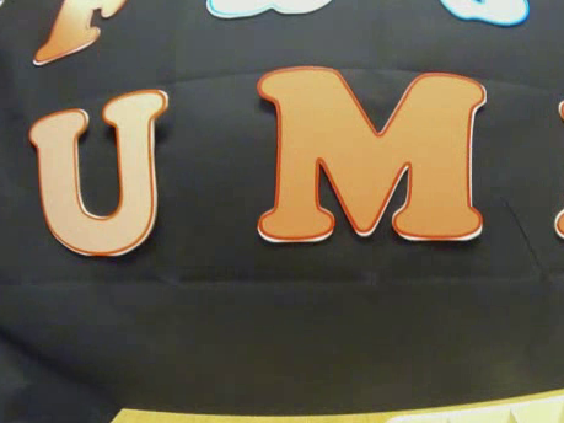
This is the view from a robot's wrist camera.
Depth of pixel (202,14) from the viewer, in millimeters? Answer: Estimated at 619 millimeters.
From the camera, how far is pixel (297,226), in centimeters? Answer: Roughly 63.0 centimeters from the viewpoint.
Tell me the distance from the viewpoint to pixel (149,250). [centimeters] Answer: Depth: 65.8 centimeters.
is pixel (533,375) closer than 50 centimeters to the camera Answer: No.
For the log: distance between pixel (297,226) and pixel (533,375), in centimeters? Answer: About 60.8 centimeters.
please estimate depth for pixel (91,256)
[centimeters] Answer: Approximately 66.5 centimeters.
